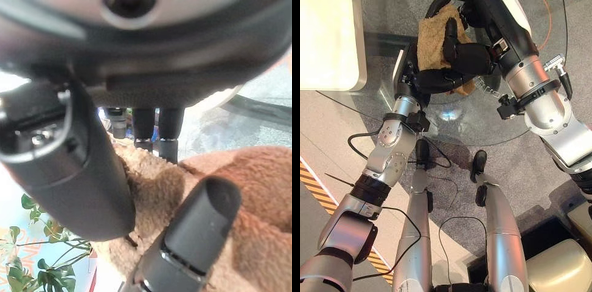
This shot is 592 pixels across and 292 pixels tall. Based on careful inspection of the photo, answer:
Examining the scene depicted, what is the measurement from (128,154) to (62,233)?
127.3 centimetres

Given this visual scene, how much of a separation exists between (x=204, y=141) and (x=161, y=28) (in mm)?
859

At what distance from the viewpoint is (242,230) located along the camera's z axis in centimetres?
10.4

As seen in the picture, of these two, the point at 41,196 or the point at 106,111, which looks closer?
the point at 41,196

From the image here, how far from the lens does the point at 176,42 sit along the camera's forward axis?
5.1cm

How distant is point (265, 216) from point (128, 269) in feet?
0.28

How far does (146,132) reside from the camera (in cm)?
15.3

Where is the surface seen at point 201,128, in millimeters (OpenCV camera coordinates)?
(259, -81, 901)

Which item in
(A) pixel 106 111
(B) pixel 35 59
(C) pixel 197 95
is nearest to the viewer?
(B) pixel 35 59

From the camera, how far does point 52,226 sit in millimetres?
1095

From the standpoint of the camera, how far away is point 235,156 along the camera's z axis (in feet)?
0.34

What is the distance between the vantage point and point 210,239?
76mm

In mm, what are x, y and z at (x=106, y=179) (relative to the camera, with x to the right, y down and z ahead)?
(-16, 13, 71)

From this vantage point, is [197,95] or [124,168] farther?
[124,168]

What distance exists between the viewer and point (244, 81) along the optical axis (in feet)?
0.22

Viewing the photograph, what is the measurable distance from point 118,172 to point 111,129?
0.08 m

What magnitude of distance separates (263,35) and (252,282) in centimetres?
11.1

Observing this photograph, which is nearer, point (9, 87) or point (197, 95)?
point (9, 87)

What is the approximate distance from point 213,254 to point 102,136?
0.214 ft

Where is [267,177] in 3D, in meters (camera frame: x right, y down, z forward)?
(0.061, 0.016, 0.099)

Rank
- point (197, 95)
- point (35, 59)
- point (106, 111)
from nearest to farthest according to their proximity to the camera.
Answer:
point (35, 59) → point (197, 95) → point (106, 111)

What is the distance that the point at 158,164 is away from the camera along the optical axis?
101mm

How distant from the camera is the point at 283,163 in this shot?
0.10 meters
